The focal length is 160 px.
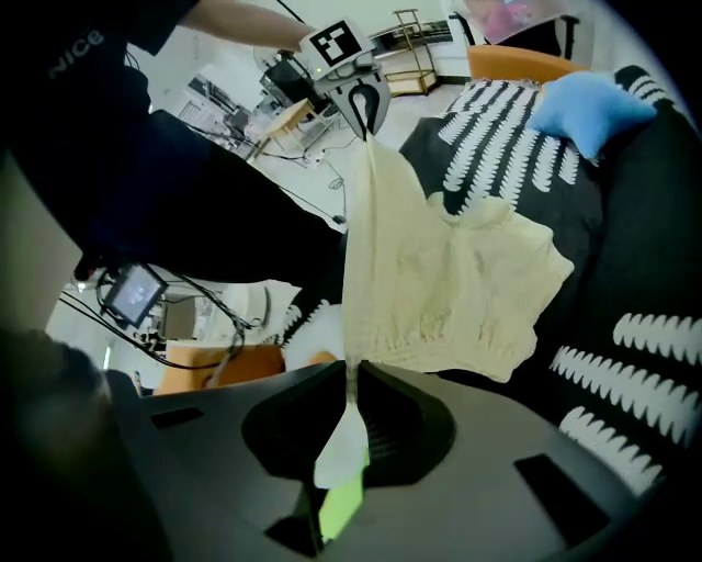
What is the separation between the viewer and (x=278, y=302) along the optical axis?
1.190 meters

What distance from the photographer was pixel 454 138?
0.324m

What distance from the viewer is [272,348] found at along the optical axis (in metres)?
0.459

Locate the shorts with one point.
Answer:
(449, 273)

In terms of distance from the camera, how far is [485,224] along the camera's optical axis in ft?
0.839

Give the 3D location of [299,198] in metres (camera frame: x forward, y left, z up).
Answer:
(1.405, 0.476, 0.753)

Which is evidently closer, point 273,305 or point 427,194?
point 427,194

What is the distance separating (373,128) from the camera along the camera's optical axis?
0.717 feet

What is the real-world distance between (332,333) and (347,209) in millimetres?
926

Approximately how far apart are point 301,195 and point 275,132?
0.888 m

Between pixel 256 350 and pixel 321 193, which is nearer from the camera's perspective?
pixel 256 350

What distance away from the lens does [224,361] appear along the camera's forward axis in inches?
14.00

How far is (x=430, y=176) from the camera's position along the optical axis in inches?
13.84

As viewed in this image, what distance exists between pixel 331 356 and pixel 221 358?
13.17 inches

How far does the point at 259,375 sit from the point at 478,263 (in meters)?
0.557

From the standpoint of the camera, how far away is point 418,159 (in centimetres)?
36.5

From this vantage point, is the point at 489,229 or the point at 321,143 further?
the point at 321,143

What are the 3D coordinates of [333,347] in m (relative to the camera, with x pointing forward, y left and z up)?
(0.306, 0.034, -0.131)
